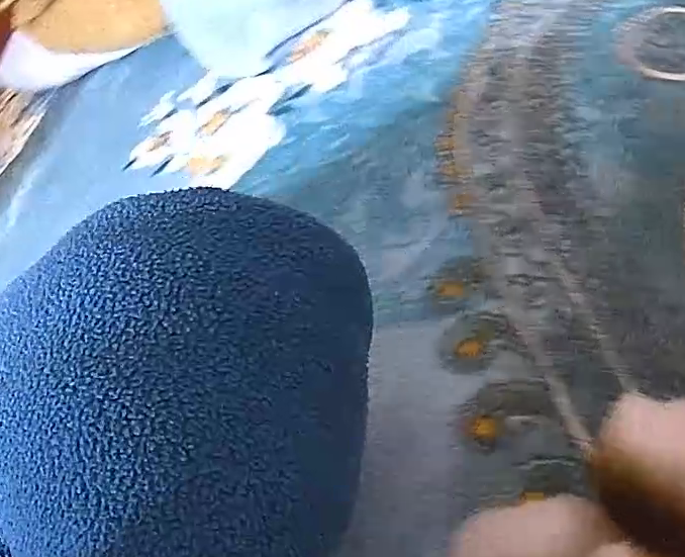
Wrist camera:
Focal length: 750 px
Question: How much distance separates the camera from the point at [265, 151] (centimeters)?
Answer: Roughly 35.7 cm.

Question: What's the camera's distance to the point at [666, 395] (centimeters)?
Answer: Roughly 15.9 cm.

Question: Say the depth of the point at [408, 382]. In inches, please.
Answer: Roughly 8.3 in.

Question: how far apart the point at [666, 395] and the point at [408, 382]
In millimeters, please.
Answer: Roughly 76 mm.

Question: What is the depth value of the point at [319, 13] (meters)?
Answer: Roughly 0.404 m.

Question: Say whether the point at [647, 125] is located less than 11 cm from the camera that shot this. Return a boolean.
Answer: False

